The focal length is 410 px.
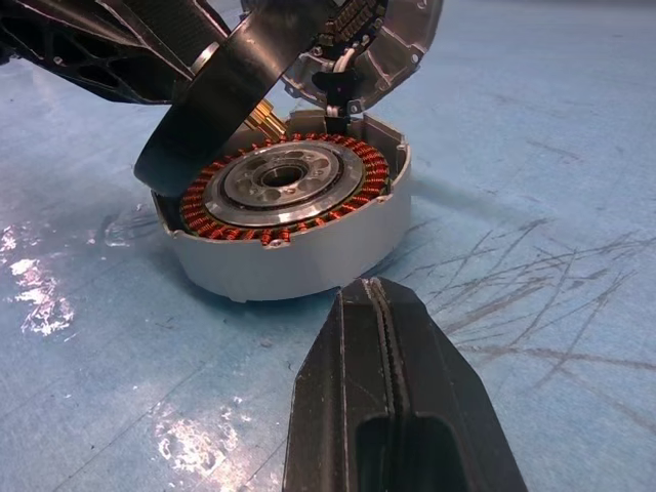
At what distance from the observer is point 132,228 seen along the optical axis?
0.191m

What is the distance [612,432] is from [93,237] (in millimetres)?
209

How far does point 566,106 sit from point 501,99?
37 millimetres

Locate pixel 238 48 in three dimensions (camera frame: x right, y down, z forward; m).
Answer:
(-0.021, -0.049, 0.098)

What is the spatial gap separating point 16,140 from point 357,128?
0.252m

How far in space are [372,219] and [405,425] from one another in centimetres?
8.1

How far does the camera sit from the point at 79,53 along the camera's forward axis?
11.4 cm

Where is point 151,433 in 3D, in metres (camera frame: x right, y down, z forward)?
(-0.050, 0.054, 0.117)

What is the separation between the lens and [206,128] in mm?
106

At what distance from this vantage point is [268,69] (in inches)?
4.07

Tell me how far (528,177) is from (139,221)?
18.6cm

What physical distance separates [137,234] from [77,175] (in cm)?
8.3

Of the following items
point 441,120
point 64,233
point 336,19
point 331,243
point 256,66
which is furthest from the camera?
point 441,120

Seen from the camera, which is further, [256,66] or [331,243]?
[331,243]

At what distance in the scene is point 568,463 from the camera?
101 millimetres

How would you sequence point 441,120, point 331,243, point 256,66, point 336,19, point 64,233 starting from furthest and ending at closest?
point 441,120, point 64,233, point 336,19, point 331,243, point 256,66

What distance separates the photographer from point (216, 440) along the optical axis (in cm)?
11.4

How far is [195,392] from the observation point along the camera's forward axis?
0.126m

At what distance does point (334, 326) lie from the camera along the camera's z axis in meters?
0.076

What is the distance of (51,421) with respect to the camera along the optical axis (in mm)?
123

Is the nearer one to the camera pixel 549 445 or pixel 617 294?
pixel 549 445

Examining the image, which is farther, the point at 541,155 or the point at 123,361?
the point at 541,155

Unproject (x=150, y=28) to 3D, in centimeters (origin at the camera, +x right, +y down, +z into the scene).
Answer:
(-4.8, -6.1, 11.1)
